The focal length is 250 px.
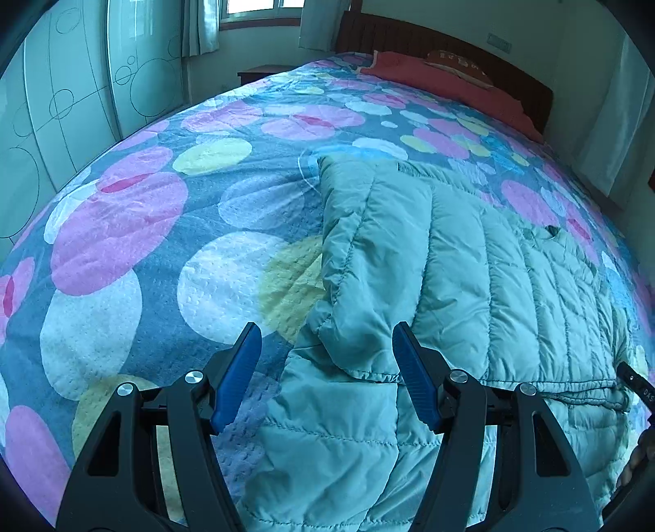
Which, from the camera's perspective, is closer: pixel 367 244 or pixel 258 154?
pixel 367 244

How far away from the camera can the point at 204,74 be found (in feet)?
4.812

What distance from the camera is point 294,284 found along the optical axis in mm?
170

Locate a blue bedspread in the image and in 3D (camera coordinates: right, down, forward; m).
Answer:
(172, 229), at (-0.131, -0.029, 0.182)

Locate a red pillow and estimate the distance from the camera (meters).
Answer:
(450, 78), 0.849 meters

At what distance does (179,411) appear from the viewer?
5.4cm

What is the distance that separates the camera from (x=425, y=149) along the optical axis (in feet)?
1.214

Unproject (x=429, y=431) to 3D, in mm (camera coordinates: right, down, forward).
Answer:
(49, 82, 96)

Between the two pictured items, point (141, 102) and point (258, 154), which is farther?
point (141, 102)

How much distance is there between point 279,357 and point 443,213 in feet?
0.543

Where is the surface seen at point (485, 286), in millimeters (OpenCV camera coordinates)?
(107, 15, 147)

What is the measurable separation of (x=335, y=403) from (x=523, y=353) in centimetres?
12.4

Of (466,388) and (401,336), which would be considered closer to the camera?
(466,388)

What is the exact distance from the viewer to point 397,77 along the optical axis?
2.949ft

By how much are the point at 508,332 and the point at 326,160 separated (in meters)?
0.191

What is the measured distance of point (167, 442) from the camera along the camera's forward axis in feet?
0.306

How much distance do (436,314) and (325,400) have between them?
80 mm

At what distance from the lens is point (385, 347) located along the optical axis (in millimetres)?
121

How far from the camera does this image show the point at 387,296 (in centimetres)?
13.7
